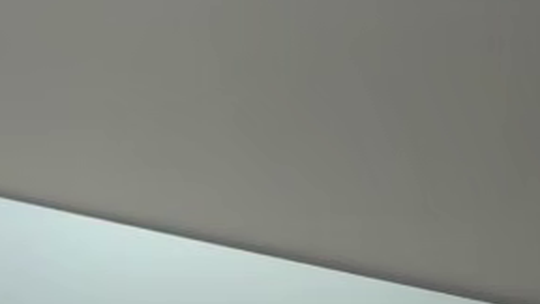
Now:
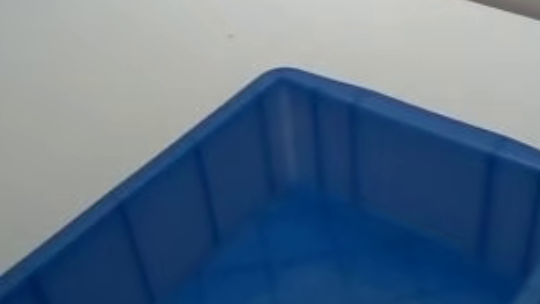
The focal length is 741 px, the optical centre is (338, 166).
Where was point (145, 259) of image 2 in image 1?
out of view
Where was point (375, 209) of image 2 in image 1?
out of view
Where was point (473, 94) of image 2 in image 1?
out of view
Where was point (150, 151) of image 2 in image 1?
out of view
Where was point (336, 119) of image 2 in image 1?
out of view
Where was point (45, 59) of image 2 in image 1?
out of view
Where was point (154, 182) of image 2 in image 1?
out of view
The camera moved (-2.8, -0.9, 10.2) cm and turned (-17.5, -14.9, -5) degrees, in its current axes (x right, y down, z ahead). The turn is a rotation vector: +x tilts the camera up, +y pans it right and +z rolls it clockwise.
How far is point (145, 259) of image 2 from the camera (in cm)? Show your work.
Match in image 1: out of view, so can't triangulate
Depth ≈ 33.2 cm
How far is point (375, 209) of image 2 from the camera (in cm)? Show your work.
Match in image 1: out of view, so can't triangulate
Depth ≈ 39.4 cm
